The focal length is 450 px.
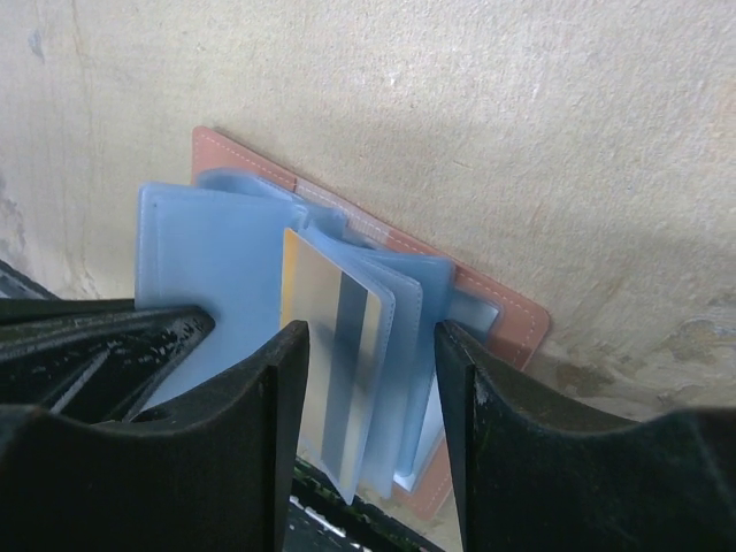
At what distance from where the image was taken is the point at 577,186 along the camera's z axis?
0.118 meters

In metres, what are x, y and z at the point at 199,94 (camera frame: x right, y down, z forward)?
(-0.075, -0.079, 0.190)

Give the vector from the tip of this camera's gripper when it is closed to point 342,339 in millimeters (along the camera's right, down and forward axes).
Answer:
(-10, 4, 4)

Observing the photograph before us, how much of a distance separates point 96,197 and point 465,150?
0.238 metres

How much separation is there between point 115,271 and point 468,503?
266 millimetres

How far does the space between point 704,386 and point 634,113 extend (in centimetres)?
7.2

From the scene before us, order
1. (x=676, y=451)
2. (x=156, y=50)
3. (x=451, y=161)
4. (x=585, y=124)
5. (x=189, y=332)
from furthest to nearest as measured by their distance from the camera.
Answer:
(x=156, y=50) → (x=189, y=332) → (x=451, y=161) → (x=585, y=124) → (x=676, y=451)

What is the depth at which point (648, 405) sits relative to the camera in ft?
0.408

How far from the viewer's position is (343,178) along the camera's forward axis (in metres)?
0.161

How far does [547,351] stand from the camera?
136 mm

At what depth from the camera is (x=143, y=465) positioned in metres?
0.049

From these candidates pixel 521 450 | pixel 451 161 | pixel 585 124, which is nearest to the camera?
pixel 521 450

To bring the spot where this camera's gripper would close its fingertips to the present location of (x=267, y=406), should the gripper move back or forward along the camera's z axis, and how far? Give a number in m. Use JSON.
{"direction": "back", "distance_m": 0.056}

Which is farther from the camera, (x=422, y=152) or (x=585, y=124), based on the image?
(x=422, y=152)

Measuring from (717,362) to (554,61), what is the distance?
8.6cm

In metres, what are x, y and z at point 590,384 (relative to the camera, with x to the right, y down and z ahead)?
(0.063, 0.030, 0.132)

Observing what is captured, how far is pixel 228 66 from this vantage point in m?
0.176

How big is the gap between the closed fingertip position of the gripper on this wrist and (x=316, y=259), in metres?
0.031

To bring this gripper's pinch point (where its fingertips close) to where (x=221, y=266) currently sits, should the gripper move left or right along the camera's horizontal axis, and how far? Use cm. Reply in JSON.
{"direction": "left", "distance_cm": 5.6}

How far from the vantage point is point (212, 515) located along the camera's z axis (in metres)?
0.067

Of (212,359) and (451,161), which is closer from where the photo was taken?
(451,161)

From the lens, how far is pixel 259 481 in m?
0.087

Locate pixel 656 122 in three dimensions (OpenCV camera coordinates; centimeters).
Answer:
(6.6, -3.7, 10.4)

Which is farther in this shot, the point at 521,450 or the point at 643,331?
the point at 643,331

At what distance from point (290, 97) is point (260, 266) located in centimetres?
6.3

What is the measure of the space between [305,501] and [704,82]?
0.237 metres

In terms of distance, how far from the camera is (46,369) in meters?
0.140
